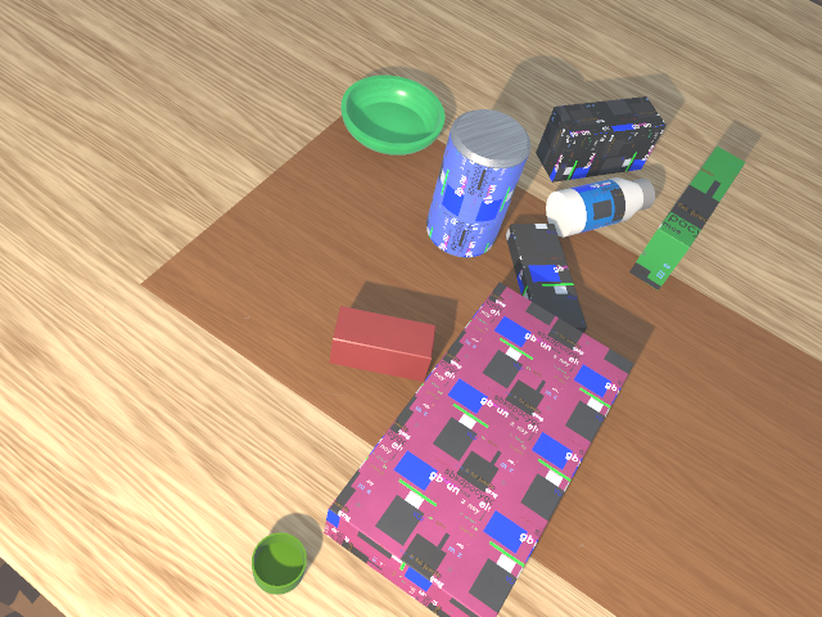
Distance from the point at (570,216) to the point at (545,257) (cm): 4.8
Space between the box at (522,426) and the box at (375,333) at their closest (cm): 0.8
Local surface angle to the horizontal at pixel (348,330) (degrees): 0
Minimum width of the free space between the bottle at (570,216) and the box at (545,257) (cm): 0.8
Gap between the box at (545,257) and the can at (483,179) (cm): 1.0
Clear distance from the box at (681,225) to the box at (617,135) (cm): 5.1
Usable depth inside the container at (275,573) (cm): 1.7
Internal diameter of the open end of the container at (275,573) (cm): 3.3
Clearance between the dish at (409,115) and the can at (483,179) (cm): 6.1
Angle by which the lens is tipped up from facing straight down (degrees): 35
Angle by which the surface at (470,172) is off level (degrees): 90
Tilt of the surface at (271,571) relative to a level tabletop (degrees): 0
